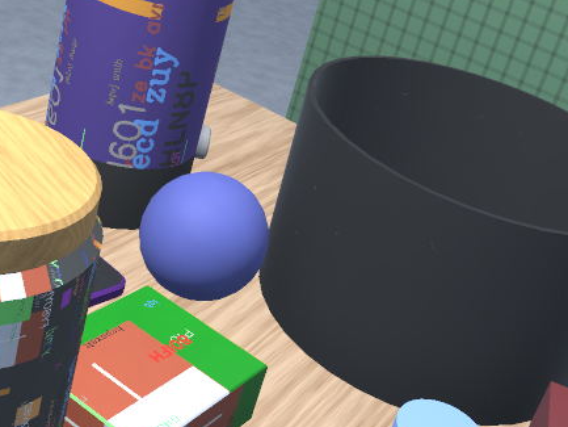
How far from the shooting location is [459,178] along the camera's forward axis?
61.0 cm

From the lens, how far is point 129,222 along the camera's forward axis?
1.761 ft

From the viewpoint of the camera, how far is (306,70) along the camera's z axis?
1036mm

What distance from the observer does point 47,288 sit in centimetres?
27.6

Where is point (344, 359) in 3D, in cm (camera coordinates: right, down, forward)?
(3.0, 7.2, 46.6)

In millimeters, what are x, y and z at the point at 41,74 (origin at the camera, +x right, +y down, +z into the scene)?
(-718, -413, 2791)

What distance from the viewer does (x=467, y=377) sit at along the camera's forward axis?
1.478 feet

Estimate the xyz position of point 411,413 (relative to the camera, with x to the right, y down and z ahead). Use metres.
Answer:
(0.055, 0.086, 0.406)

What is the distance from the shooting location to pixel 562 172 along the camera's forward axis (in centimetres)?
57.2

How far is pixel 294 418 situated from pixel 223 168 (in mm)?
238

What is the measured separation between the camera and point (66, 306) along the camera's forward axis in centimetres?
28.8

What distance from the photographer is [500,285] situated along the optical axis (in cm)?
42.3

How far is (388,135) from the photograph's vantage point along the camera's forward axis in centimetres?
59.4
